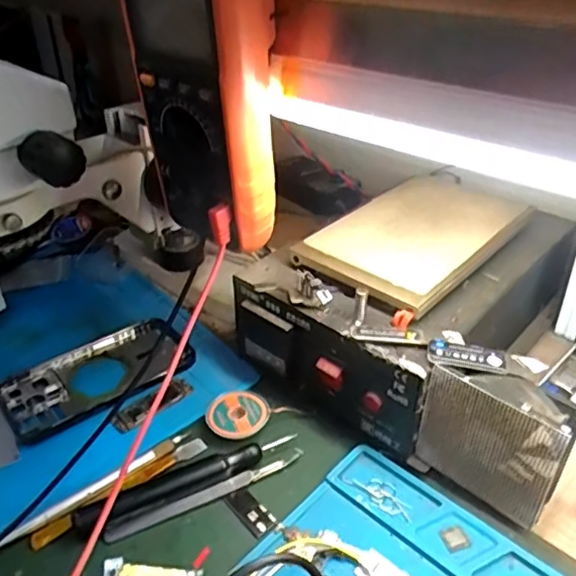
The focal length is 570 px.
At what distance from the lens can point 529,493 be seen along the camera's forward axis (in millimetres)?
340

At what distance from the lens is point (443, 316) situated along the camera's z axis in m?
0.389

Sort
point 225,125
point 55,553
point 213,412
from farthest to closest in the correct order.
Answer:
point 213,412
point 55,553
point 225,125

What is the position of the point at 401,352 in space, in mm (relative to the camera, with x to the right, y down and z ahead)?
(71, 40, 359)

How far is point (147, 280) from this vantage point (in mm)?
567

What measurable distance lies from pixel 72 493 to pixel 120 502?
0.123ft

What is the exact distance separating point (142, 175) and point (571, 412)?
34.7 cm

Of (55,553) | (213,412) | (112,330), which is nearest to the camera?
(55,553)

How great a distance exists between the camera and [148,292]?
0.550 m

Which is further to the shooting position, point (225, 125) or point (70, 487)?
point (70, 487)

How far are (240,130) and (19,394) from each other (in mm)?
278

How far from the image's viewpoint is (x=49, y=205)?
40.6 cm

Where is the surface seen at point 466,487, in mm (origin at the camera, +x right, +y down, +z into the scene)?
(113, 126, 371)

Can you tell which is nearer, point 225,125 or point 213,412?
point 225,125

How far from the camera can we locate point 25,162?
1.153ft

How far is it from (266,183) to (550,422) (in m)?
0.208

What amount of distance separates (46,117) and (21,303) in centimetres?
25.0

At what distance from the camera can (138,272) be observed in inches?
22.28

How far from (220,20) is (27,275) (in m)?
0.412

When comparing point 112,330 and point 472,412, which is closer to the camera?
point 472,412

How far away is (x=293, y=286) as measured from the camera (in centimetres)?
40.1

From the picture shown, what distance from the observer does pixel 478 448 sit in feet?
1.157

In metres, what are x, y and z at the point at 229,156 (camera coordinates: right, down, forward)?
(-0.033, -0.074, 0.315)
